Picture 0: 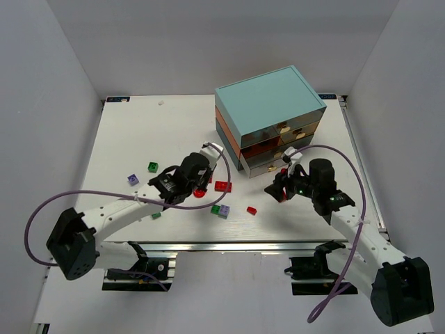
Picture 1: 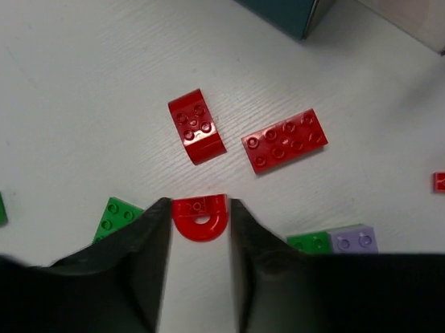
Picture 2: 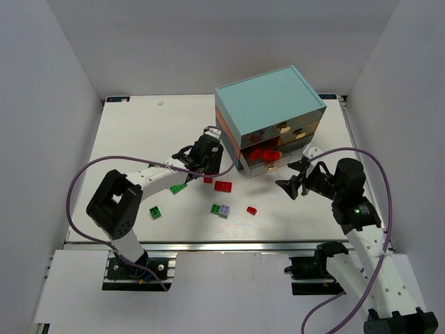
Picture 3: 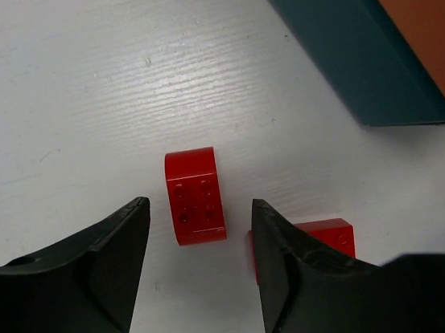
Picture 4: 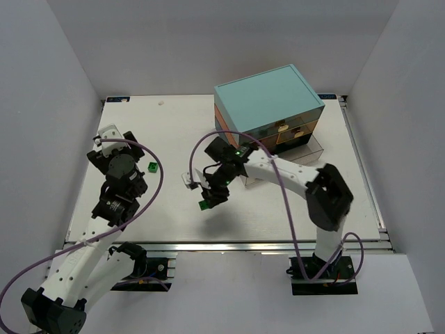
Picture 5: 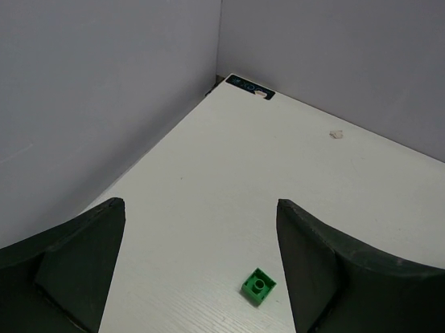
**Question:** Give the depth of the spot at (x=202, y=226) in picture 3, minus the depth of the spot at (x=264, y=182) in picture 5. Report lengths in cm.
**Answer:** -34.0 cm.

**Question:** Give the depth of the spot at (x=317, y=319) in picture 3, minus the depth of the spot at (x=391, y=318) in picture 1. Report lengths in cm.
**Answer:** 3.0 cm.

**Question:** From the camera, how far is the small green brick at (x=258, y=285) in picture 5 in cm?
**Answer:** 41.9 cm.

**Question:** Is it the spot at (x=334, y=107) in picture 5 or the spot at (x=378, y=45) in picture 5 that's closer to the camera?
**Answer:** The spot at (x=378, y=45) in picture 5.

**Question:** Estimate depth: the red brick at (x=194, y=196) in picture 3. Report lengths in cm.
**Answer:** 19.5 cm.

